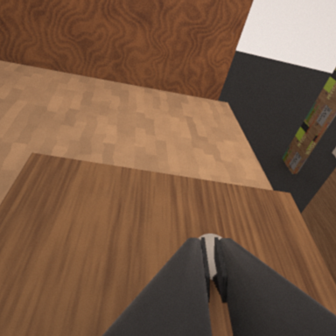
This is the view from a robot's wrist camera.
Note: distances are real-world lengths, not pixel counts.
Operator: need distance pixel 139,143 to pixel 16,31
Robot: 333 mm
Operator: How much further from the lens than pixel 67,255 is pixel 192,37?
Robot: 304 mm
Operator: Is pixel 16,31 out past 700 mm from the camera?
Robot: no
